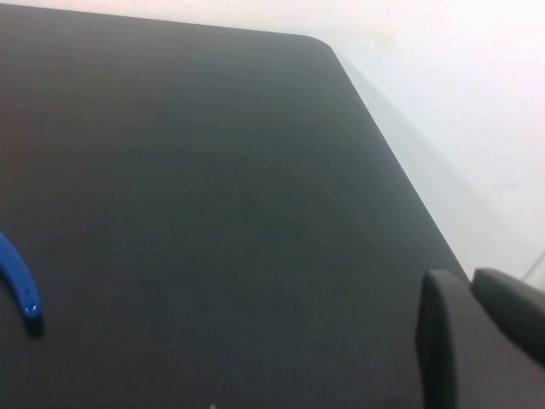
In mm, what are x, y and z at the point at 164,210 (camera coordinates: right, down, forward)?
(-65, 0, 333)

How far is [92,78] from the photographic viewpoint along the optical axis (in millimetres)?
439

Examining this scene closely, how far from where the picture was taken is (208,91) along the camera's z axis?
0.47 meters

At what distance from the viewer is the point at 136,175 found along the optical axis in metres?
0.35

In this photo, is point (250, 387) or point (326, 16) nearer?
point (250, 387)

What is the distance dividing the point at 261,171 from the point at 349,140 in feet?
0.35

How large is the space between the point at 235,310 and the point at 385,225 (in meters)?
0.14

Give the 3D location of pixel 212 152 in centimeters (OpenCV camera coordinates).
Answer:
(-4.1, -4.5, 39.6)

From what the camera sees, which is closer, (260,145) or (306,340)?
(306,340)

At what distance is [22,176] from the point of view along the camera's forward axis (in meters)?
0.33

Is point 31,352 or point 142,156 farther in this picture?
point 142,156

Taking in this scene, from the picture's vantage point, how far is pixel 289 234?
0.34 m

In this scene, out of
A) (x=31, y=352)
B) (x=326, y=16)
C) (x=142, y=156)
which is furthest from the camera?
(x=326, y=16)

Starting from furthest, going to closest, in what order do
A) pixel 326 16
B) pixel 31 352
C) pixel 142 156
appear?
pixel 326 16 → pixel 142 156 → pixel 31 352

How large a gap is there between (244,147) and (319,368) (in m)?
0.20

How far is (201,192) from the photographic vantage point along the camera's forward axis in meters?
0.35

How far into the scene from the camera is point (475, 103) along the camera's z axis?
0.65 meters

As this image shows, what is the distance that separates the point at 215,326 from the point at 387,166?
0.23m

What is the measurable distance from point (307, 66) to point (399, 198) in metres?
0.22

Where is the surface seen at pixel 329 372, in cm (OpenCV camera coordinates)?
(3.3, 8.5, 26.8)

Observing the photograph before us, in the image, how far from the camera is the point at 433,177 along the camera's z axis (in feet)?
2.37

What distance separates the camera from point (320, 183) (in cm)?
39.7

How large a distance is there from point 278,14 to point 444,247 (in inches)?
13.66
